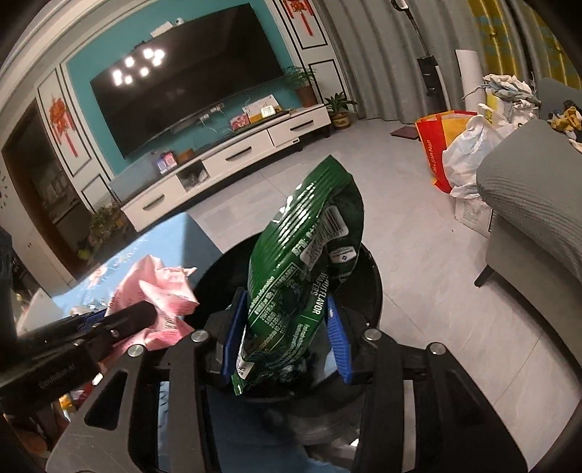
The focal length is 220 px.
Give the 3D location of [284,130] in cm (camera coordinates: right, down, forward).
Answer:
(-3.0, -92.0, 179.0)

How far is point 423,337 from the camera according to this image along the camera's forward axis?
1.541ft

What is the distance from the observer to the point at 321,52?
1.746m

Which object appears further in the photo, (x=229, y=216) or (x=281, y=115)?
(x=281, y=115)

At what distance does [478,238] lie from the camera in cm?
59.9

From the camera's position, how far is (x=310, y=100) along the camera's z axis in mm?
1885

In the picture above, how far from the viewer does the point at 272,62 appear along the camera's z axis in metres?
1.632

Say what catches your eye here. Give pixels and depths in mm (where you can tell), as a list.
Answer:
- green wafer bag (301, 276): 100 mm
- black bin (370, 287)

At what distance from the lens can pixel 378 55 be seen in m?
1.437

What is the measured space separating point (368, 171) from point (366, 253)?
1.192 m

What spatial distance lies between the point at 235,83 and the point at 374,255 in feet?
6.131

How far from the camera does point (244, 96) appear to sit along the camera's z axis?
1769mm

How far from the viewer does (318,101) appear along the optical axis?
1.984 m

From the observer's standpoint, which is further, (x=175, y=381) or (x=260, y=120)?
(x=260, y=120)

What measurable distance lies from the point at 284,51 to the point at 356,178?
1613 millimetres

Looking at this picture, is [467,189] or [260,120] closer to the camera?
[467,189]

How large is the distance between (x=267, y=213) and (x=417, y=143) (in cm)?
117.8

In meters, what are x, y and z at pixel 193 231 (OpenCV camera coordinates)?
(-0.216, -0.013, 0.483)
